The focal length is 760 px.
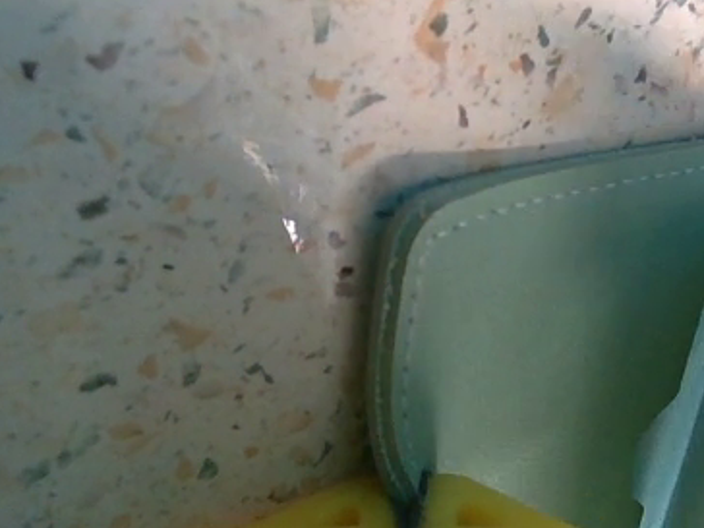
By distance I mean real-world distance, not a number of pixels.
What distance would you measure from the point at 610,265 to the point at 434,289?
31mm

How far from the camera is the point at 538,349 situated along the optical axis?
93mm

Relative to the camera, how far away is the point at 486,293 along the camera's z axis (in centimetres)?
8.2

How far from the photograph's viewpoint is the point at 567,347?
0.097 meters

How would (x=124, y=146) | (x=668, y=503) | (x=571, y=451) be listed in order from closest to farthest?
(x=124, y=146), (x=571, y=451), (x=668, y=503)

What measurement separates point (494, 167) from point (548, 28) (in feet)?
0.050

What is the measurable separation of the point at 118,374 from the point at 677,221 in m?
0.075

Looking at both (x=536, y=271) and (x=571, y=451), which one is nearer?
(x=536, y=271)

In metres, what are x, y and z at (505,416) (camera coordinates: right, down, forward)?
(0.020, 0.019, 0.095)

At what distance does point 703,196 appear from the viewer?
10.1 cm

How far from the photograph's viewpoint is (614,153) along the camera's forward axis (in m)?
0.088

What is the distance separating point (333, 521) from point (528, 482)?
0.130 feet

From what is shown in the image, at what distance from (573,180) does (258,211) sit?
0.125 feet

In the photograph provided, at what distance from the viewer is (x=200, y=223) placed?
6.2 cm

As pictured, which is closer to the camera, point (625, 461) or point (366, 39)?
point (366, 39)

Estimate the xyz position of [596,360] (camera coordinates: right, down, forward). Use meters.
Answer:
(0.034, 0.013, 0.103)

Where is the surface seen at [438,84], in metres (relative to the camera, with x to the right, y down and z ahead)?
(0.008, -0.017, 0.069)

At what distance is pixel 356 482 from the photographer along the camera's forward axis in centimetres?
8.7

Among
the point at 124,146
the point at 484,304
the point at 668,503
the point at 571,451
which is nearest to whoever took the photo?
the point at 124,146

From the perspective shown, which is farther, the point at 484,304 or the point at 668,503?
the point at 668,503

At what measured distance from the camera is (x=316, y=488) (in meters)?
0.087

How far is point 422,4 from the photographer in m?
0.064

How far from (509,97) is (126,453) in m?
0.050
